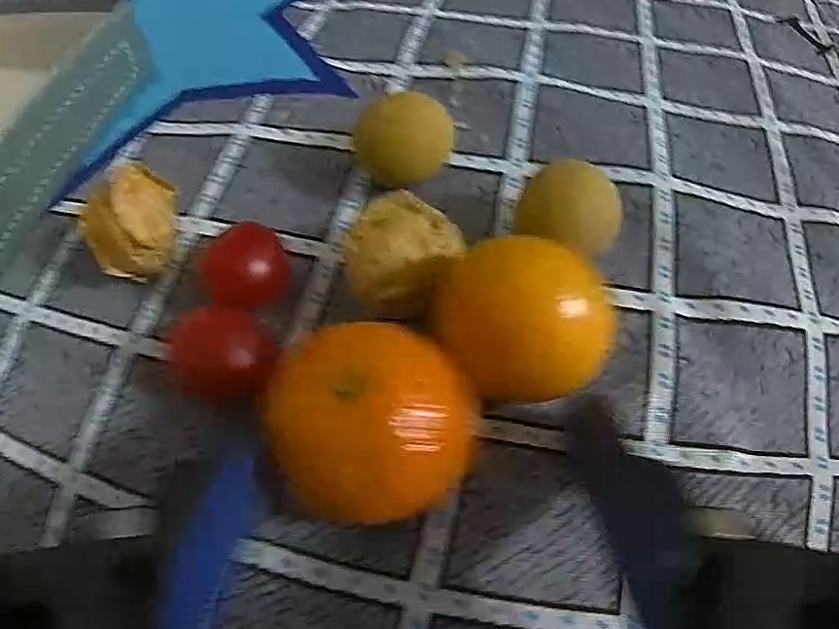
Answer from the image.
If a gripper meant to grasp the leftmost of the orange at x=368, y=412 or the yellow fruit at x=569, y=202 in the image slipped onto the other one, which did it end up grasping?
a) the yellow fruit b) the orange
a) the yellow fruit
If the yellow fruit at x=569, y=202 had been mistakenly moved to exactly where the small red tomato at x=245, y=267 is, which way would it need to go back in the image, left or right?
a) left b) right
b) right
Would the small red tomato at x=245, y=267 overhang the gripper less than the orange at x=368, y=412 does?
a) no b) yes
b) yes
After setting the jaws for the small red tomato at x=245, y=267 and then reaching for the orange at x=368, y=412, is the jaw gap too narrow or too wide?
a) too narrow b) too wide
a) too narrow
